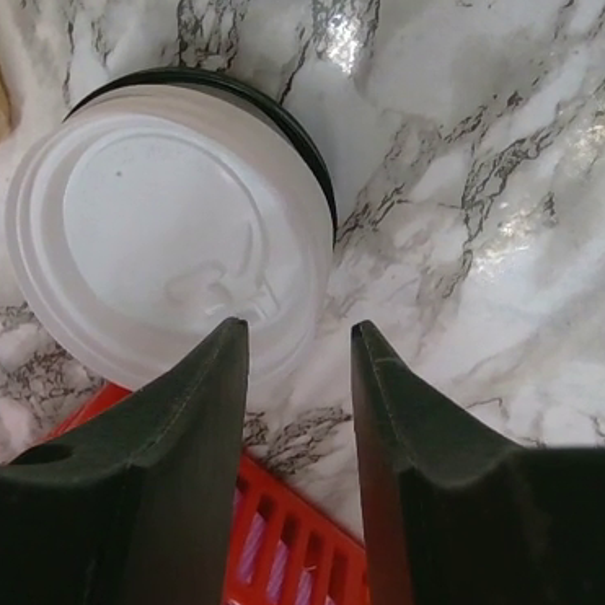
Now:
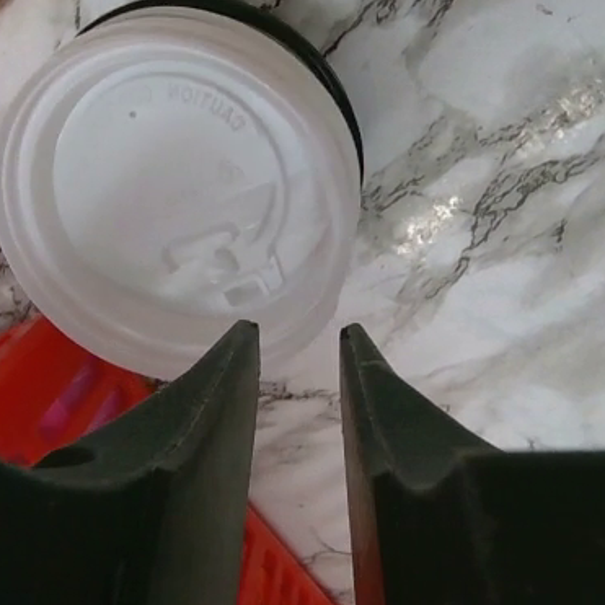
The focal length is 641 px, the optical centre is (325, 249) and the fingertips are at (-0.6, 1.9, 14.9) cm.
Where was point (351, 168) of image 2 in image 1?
[311, 190]
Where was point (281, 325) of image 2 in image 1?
[282, 341]
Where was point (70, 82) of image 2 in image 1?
[56, 160]
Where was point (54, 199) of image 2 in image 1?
[73, 261]
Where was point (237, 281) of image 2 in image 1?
[235, 310]
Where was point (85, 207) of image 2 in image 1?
[100, 261]
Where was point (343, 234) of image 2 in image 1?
[316, 251]
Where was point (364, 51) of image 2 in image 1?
[315, 85]
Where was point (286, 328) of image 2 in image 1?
[287, 343]
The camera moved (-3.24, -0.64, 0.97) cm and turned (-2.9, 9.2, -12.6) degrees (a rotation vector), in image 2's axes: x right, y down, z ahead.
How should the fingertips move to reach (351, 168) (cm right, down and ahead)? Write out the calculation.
Same point in image 1: (311, 190)
Lens distortion: small
Corrected for the turn = (311, 190) rotated by (2.9, -9.2, 12.6) degrees = (224, 143)
Shift in x = 224 - 351 = -127 px
Pixels from centre = 224 - 325 = -101 px
Depth = (focal length * move right - pixels from centre * move ahead) / shift = (641 * (-3.24) - (-101) * 0.97) / (-127) = (-2076.84 - (-97.97)) / (-127) = -1978.87 / (-127) = 15.6 cm
Right of the camera = (x - centre x) * depth / focal length = (351 - 325) * 15.6 / 641 = 0.6 cm
Down from the camera = (y - centre y) * depth / focal length = (168 - 249) * 15.6 / 641 = -2.0 cm
Offset = (right, down, depth) - fingertips = (0.6, -2.0, 15.6) - (-0.6, 1.9, 14.9) = (1.2, -3.9, 0.7) cm
Would the fingertips close on that exact spot? no
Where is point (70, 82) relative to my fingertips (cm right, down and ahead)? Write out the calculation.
Same point in image 1: (56, 160)
Lens distortion: small
Corrected for the turn = (56, 160) rotated by (2.9, -9.2, 12.6) degrees = (-45, 44)
Shift in x = -45 - 70 = -115 px
Pixels from centre = -45 - 325 = -370 px
Depth = (focal length * move right - pixels from centre * move ahead) / shift = (641 * (-3.24) - (-370) * 0.97) / (-115) = (-2076.84 - (-358.9)) / (-115) = -1717.94 / (-115) = 14.9 cm
Right of the camera = (x - centre x) * depth / focal length = (70 - 325) * 14.9 / 641 = -5.9 cm
Down from the camera = (y - centre y) * depth / focal length = (82 - 249) * 14.9 / 641 = -3.9 cm
Offset = (right, down, depth) - fingertips = (-5.9, -3.9, 14.9) - (-0.6, 1.9, 14.9) = (-5.3, -5.8, 0.0) cm
Would the fingertips close on that exact spot? no
